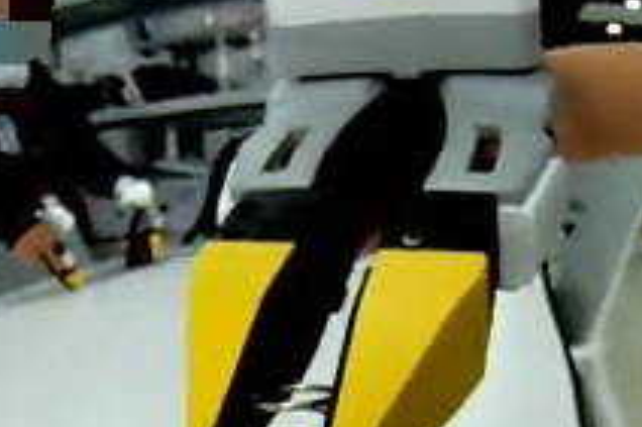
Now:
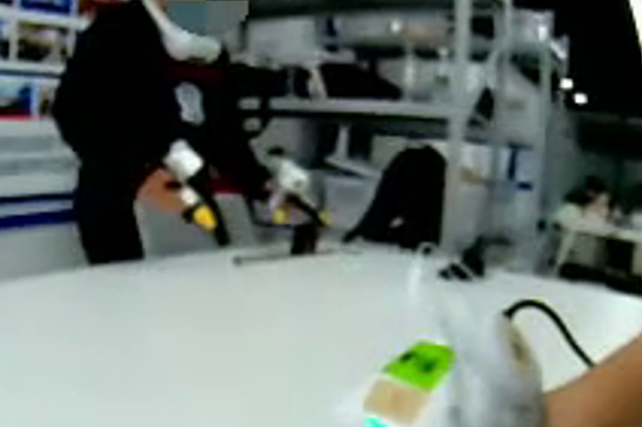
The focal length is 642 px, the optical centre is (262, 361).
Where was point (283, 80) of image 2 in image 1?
[99, 92]
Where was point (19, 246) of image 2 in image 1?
out of view
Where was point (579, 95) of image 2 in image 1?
hidden
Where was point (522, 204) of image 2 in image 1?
hidden
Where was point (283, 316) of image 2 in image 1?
[121, 336]
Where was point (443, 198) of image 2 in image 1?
hidden
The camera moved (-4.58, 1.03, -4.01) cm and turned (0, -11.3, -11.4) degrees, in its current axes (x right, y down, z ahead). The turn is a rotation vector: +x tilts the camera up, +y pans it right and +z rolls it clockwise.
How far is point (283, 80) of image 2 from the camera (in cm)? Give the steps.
In image 1: (99, 92)
Lens distortion: too large to triangulate
Depth ≈ 247.9 cm
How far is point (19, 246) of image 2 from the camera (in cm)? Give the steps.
In image 1: out of view, so can't triangulate
Depth ≈ 248.8 cm
